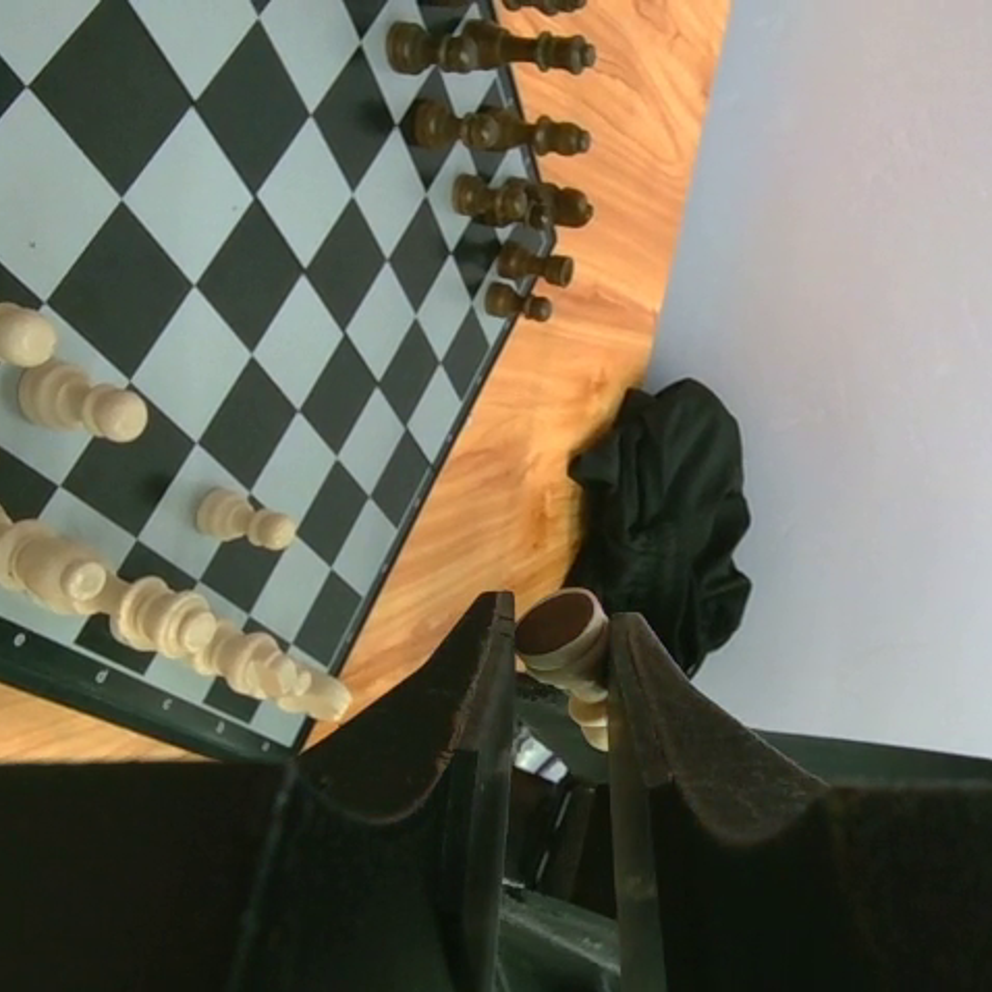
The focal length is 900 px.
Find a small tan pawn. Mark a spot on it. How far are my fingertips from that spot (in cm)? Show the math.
Where the fingertips would meet: pixel (559, 619), depth ≈ 14.9 cm
Small tan pawn: pixel (67, 403), depth ≈ 19.9 cm
Forward = object depth − fingertip depth = 19.9 − 14.9 = 5.0 cm
Right of the fingertips ≈ -11.0 cm
Down from the fingertips ≈ -4.2 cm
Distance = √(forward² + right² + down²) = √(5.0² + (-11.0)² + (-4.2)²) = 12.8 cm
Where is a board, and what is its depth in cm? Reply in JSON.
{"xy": [160, 171], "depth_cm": 21.9}
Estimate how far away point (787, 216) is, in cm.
70.4
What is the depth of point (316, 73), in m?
0.26
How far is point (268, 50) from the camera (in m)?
0.24
